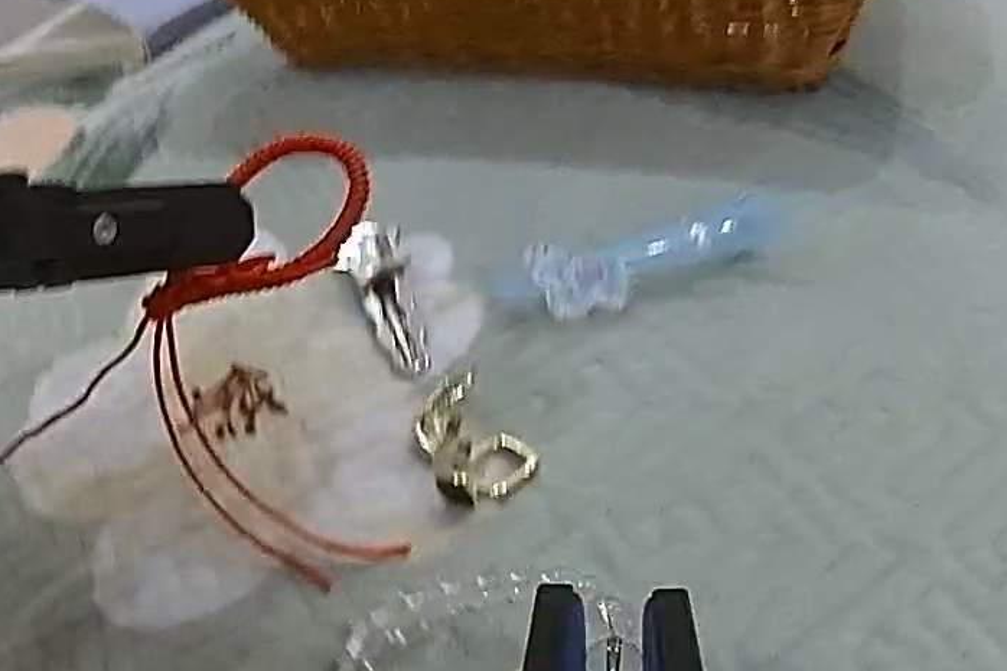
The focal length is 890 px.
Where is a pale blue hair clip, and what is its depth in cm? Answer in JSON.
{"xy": [566, 282], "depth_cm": 22.1}
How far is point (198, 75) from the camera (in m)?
0.363
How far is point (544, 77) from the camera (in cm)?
31.3
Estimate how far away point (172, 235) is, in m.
0.151
